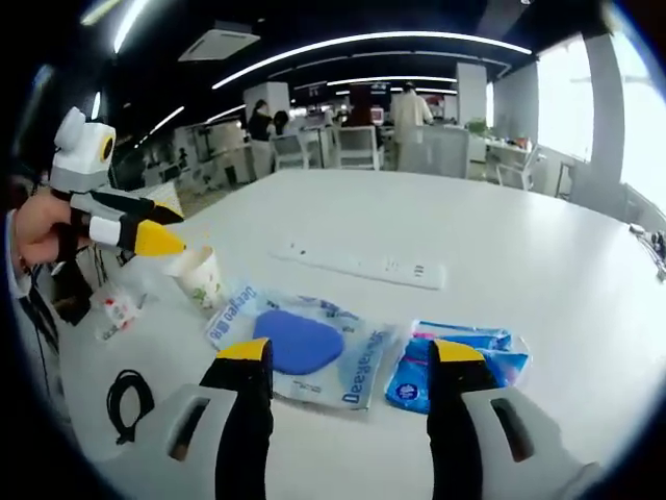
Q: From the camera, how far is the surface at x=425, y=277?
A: Approx. 12.0 inches
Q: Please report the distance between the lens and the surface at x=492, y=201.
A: Approx. 21.0 inches
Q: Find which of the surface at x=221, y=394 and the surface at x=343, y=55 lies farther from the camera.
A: The surface at x=343, y=55
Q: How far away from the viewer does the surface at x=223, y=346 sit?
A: Approx. 8.4 inches
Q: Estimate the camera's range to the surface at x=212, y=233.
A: Approx. 19.2 inches
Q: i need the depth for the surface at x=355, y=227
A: Approx. 17.6 inches
